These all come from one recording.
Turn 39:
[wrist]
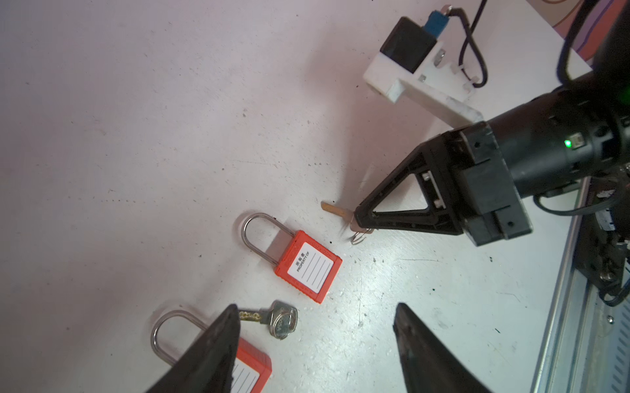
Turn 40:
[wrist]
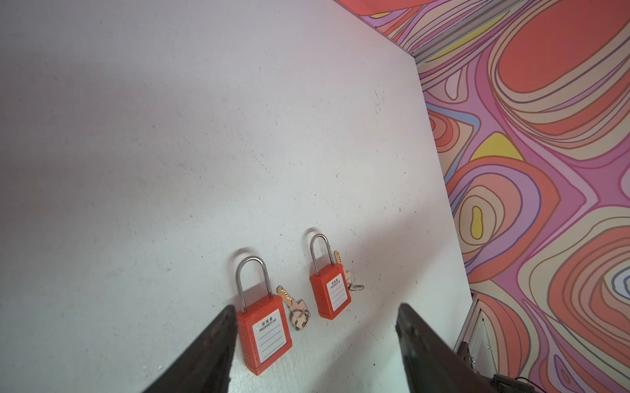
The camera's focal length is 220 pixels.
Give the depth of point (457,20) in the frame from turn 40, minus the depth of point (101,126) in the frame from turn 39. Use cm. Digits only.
43.4
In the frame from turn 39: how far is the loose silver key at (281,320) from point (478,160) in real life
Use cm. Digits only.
17.6
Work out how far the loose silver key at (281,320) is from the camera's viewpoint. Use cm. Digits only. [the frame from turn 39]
18.2
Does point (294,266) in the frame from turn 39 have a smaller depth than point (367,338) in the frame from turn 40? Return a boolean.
True
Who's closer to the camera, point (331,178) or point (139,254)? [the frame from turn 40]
point (139,254)
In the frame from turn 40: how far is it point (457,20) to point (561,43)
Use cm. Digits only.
23.9
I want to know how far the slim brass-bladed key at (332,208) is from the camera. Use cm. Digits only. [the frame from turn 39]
21.6
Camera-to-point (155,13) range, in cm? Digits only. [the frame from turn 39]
20.9
